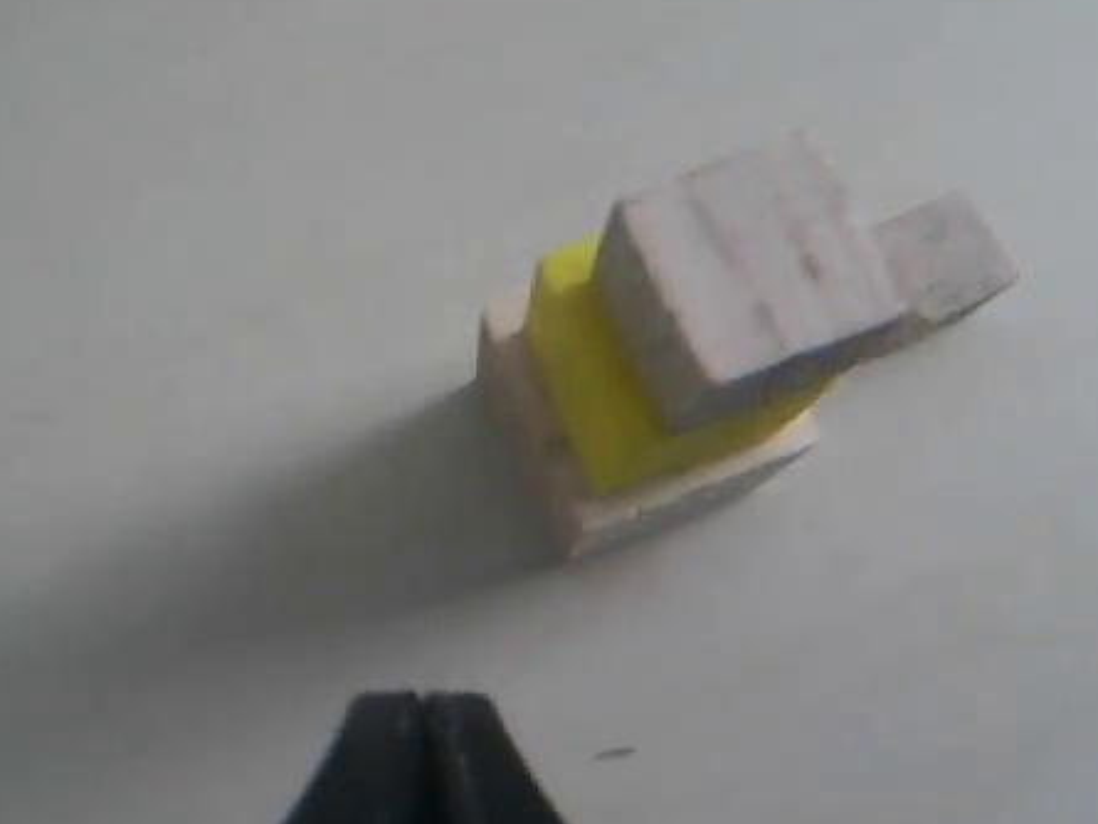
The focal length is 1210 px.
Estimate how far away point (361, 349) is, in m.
0.464
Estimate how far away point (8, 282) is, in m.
0.472
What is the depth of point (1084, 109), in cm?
48.2
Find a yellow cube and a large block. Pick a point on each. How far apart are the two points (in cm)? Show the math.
Yellow cube: at (625, 447), depth ≈ 31.9 cm
Large block: at (746, 282), depth ≈ 26.8 cm
Difference in the image plane ≈ 4.0 cm
Depth difference = 31.9 - 26.8 = 5.1 cm
Distance = √(difference in the image plane² + depth difference²) = √(4.0² + 5.1²) = 6.5 cm
